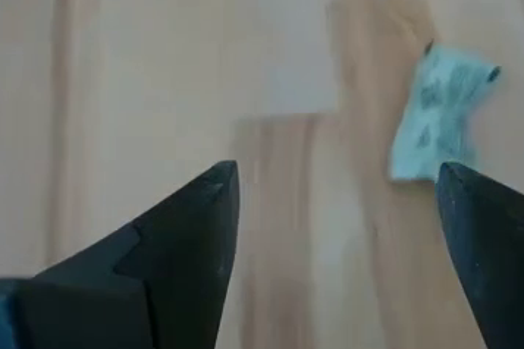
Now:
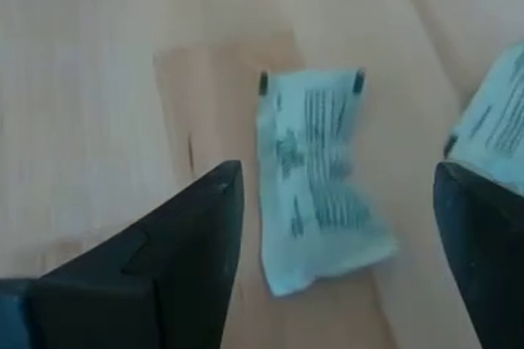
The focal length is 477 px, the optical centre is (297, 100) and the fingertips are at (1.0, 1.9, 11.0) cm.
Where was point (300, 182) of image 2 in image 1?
[435, 116]
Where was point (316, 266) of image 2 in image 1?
[427, 170]
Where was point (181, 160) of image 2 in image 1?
[342, 78]
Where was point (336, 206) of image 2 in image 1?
[453, 141]
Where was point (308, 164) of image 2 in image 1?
[444, 108]
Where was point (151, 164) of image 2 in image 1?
[321, 77]
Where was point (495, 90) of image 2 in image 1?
out of view
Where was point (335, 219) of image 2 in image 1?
[450, 148]
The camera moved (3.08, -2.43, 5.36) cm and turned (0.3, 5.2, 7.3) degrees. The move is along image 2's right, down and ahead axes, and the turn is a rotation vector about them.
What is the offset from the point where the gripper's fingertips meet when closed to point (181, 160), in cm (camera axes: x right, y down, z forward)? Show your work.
In image 1: (342, 78)
Lens distortion: small
Corrected for the turn = (342, 78) rotated by (-0.3, -5.2, -7.3) degrees = (296, 78)
Disparity in x = 296 - 181 = 115 px
Pixels from centre = 296 - 297 = -1 px
Depth = (focal length × move right - pixels from centre × move ahead) / disparity = (477 × 3.08 - (-1) × 5.36) / 115 = (1469.16 - (-5.36)) / 115 = 1474.52 / 115 = 12.8 cm
Right of the camera = (x - centre x) × depth / focal length = (181 - 297) × 12.8 / 477 = -3.1 cm
Down from the camera = (y - centre y) × depth / focal length = (160 - 100) × 12.8 / 477 = 1.6 cm
From the fingertips = (right, down, depth) - fingertips = (-3.1, 1.6, 12.8) - (1.0, 1.9, 11.0) = (-4.1, -0.3, 1.8) cm
Between the fingers? no
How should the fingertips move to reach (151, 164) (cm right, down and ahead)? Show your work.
In image 1: (321, 77)
Lens distortion: small
Corrected for the turn = (321, 77) rotated by (-0.3, -5.2, -7.3) degrees = (275, 79)
Disparity in x = 275 - 151 = 124 px
Pixels from centre = 275 - 297 = -22 px
Depth = (focal length × move right - pixels from centre × move ahead) / disparity = (477 × 3.08 - (-22) × 5.36) / 124 = (1469.16 - (-117.92)) / 124 = 1587.08 / 124 = 12.8 cm
Right of the camera = (x - centre x) × depth / focal length = (151 - 297) × 12.8 / 477 = -3.9 cm
Down from the camera = (y - centre y) × depth / focal length = (164 - 100) × 12.8 / 477 = 1.7 cm
From the fingertips = (right, down, depth) - fingertips = (-3.9, 1.7, 12.8) - (1.0, 1.9, 11.0) = (-4.9, -0.2, 1.8) cm
Between the fingers? no
